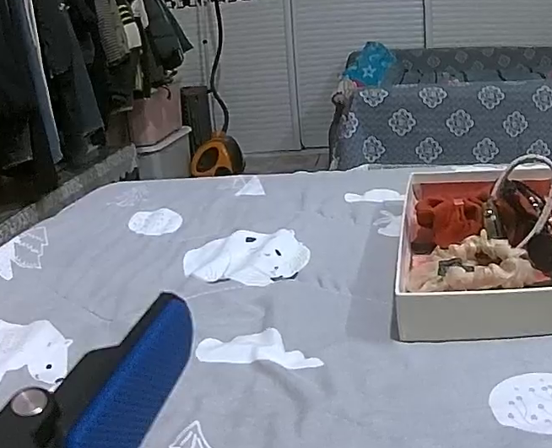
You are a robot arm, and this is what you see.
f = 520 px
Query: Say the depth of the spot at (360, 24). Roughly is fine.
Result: 331 centimeters.
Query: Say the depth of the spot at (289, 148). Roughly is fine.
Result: 370 centimeters.
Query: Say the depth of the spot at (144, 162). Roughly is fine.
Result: 286 centimeters.
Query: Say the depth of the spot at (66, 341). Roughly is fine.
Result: 34 centimeters.
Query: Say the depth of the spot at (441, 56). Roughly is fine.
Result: 307 centimeters.
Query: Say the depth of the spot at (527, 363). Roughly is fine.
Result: 26 centimeters.
